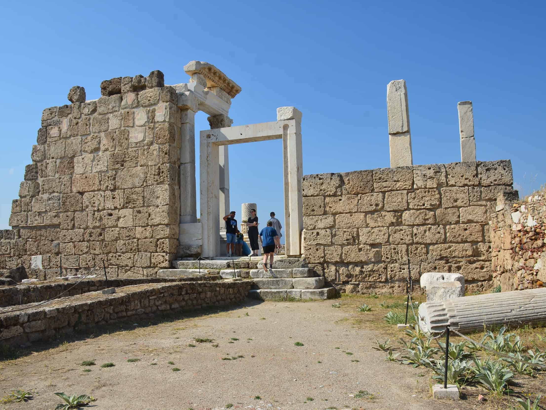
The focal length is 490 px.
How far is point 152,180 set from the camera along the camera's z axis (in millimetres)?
11469

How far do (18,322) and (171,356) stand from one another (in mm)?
1709

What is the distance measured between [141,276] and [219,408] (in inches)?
319

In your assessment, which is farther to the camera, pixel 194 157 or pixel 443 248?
pixel 194 157

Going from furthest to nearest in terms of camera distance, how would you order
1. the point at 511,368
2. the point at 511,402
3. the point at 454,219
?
the point at 454,219 > the point at 511,368 > the point at 511,402

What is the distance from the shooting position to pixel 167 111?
11.5 m

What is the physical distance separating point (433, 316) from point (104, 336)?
3.86 m

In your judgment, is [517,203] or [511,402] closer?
[511,402]

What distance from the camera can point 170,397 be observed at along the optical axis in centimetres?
370

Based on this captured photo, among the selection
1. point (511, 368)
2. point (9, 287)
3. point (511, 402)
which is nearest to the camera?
point (511, 402)

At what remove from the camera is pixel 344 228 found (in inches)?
394

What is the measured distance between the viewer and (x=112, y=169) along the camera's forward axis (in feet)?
39.3

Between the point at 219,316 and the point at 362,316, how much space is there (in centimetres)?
219

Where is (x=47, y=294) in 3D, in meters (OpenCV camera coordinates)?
(-3.57, 1.41, 7.69)

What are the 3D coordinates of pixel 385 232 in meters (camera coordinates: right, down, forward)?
(2.24, 0.54, 9.71)

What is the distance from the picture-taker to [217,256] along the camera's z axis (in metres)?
11.4

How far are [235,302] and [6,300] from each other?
3748 mm

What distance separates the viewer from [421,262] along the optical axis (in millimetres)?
9485

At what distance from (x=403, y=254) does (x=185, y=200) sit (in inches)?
204

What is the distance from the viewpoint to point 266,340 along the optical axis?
5.76 metres

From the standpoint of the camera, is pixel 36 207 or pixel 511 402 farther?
pixel 36 207

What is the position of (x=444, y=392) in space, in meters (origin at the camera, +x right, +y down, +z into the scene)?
(1.25, 1.36, 3.57)

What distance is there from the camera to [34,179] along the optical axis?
12956 mm
